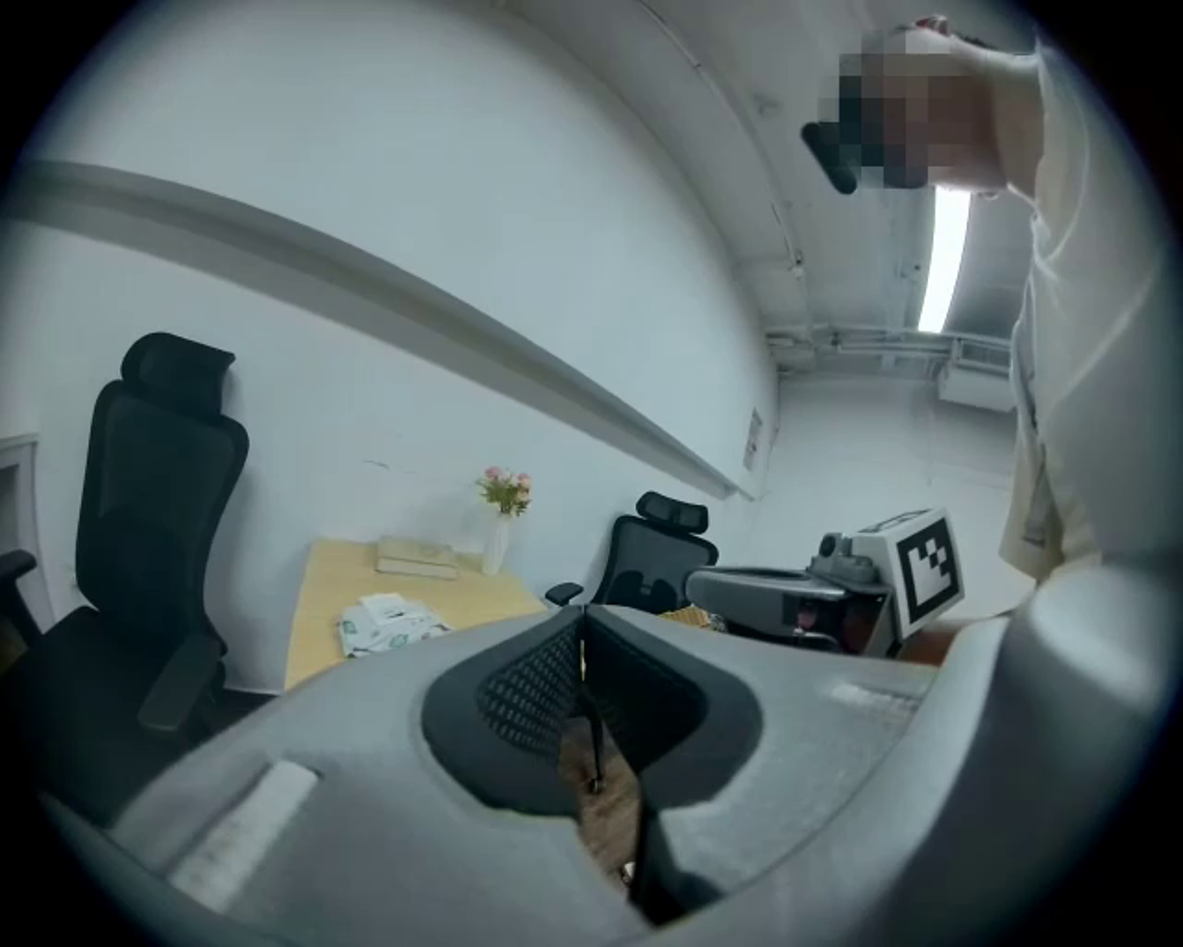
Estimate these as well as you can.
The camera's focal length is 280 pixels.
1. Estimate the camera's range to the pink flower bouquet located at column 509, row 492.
approximately 80.6 cm
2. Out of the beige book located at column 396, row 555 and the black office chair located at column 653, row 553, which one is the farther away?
the black office chair
